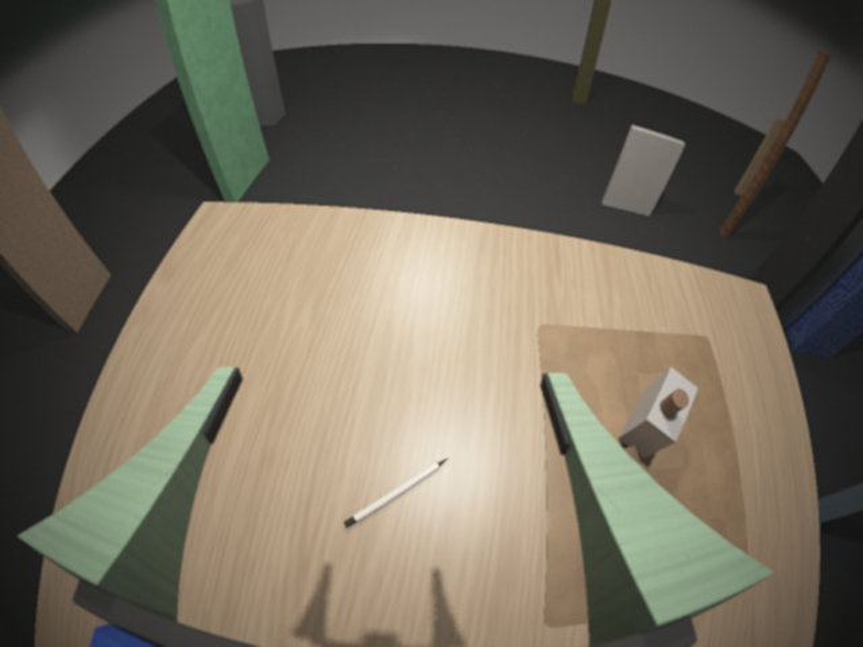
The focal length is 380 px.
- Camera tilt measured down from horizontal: 57 deg
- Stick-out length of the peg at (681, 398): 2.8 cm
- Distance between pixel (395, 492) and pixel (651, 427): 28.5 cm
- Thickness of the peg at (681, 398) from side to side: 2.3 cm
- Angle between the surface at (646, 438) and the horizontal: 90 deg
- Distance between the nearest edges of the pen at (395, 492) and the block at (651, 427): 20.9 cm
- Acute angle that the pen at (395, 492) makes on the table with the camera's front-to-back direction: 52 deg
